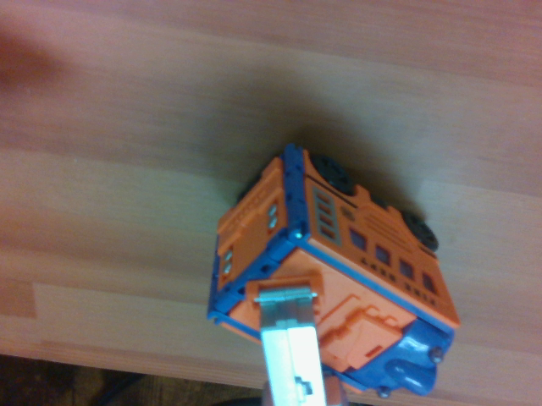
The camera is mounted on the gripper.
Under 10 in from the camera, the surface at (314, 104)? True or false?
true
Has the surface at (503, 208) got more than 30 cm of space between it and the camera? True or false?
false
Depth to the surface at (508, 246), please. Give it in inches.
That's 8.9 in.
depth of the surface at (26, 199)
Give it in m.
Roughly 0.219 m.
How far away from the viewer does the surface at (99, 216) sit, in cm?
22.3 cm.
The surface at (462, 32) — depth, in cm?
17.7 cm.
